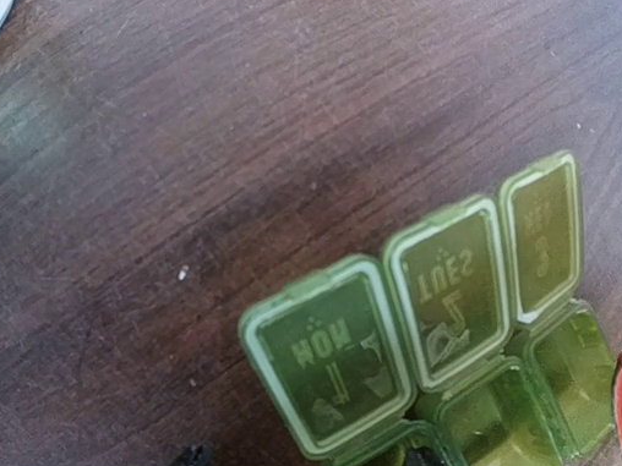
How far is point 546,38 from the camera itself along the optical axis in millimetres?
142

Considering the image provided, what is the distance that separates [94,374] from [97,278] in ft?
0.086

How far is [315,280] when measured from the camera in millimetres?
77

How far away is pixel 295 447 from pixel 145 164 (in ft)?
0.287

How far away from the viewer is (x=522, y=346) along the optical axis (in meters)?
0.091

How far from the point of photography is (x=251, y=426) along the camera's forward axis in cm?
9.8

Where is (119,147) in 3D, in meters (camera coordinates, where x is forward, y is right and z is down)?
(0.108, -0.055, -0.025)

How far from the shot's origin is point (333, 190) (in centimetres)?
11.4

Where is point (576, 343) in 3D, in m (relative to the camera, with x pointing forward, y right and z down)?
(0.092, 0.071, 0.029)

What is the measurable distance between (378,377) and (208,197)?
64 mm

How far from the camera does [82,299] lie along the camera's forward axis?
0.098 meters

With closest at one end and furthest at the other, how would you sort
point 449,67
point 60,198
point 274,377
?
point 274,377, point 60,198, point 449,67

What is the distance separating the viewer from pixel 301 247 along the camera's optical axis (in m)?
0.110

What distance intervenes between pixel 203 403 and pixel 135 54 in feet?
0.347

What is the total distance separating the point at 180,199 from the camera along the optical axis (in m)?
0.108

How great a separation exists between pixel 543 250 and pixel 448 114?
5.6 cm

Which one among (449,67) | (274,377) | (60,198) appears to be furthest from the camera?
(449,67)

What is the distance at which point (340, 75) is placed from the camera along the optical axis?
0.401 feet

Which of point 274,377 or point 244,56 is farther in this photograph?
point 244,56

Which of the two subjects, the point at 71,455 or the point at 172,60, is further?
the point at 172,60

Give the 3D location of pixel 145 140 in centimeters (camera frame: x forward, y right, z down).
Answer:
(10.9, -4.7, -2.7)

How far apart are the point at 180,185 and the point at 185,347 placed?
1.72 inches
